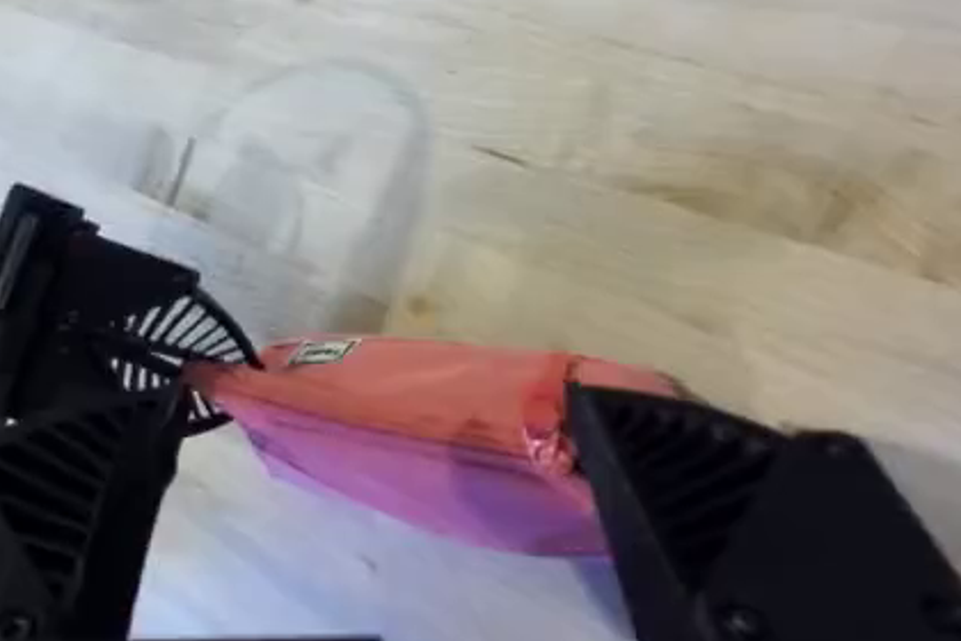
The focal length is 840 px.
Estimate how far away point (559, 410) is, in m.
0.289
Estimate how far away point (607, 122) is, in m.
0.384
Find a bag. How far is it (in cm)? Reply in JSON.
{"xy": [415, 424], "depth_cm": 30.5}
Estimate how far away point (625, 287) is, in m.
0.367
